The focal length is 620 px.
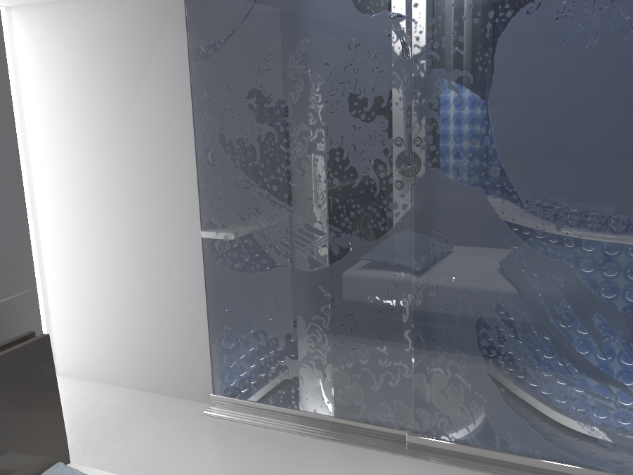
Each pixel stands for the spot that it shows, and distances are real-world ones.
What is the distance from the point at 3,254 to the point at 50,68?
1.50m

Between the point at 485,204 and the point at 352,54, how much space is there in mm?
787

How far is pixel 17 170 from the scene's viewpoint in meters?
2.02

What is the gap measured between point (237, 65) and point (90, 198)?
1115mm

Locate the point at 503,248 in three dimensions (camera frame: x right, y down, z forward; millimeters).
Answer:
(708, 41, 2350)

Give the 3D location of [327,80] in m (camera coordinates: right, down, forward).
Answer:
(0.04, -0.64, 2.53)

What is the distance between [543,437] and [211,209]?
1715 millimetres

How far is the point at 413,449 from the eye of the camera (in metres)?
2.69

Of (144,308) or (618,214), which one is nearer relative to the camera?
(618,214)

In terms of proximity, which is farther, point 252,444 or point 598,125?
point 252,444

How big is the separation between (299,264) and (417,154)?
0.73 metres

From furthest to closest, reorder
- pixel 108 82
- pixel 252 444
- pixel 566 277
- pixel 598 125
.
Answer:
pixel 108 82 → pixel 252 444 → pixel 566 277 → pixel 598 125

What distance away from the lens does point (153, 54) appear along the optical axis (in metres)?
2.87

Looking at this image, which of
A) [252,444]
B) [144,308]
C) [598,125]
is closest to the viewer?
[598,125]

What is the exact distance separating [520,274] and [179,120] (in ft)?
5.42

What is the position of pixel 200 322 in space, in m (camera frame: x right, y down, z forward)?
(-0.57, 0.42, 3.09)

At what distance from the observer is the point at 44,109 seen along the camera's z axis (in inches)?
127

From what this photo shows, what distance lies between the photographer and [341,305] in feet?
8.90

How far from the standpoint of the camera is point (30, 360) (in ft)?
6.03

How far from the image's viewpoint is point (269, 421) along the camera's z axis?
2970 millimetres

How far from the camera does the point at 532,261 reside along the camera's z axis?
2.32 metres

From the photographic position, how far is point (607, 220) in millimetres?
2181

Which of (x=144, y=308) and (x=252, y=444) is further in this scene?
(x=144, y=308)
